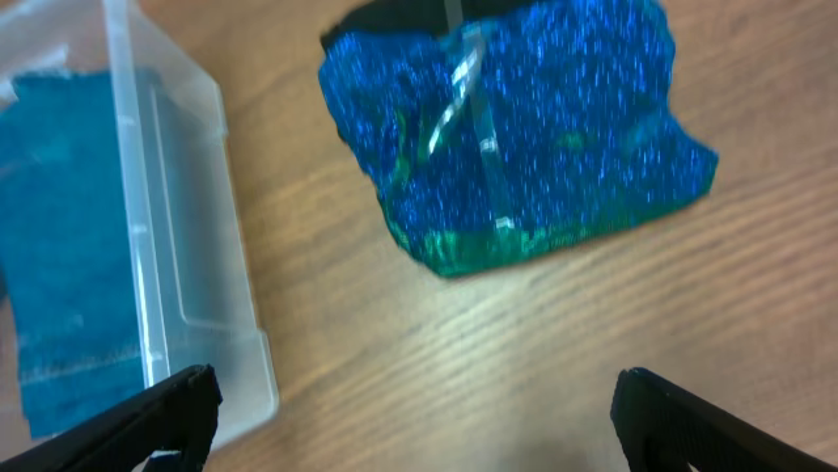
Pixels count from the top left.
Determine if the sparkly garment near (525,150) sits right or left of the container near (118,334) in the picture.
Right
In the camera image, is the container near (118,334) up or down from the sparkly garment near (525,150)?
Down
